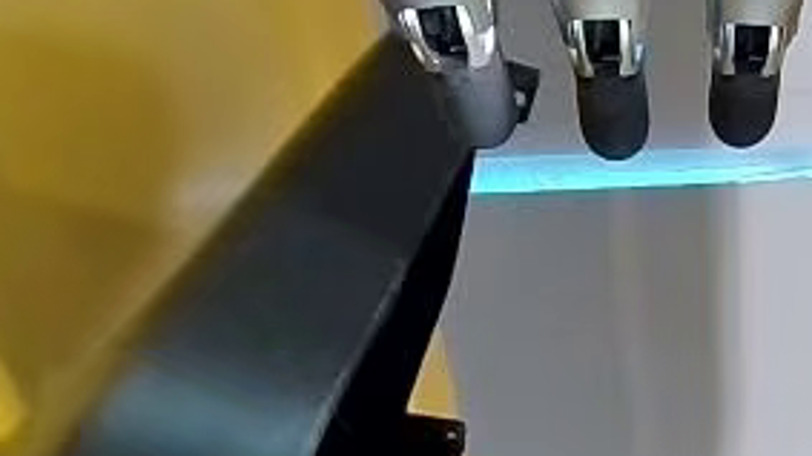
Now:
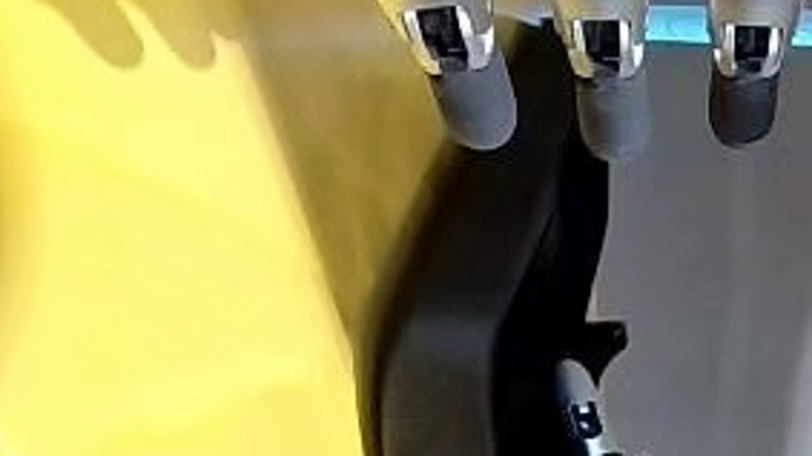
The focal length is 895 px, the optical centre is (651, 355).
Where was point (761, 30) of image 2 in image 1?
on the gripper
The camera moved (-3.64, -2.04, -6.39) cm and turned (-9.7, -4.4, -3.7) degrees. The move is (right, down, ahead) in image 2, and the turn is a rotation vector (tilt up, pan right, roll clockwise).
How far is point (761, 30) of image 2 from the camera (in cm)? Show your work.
Same point in image 1: it moves with the camera, so can't triangulate
Depth: about 17.6 cm
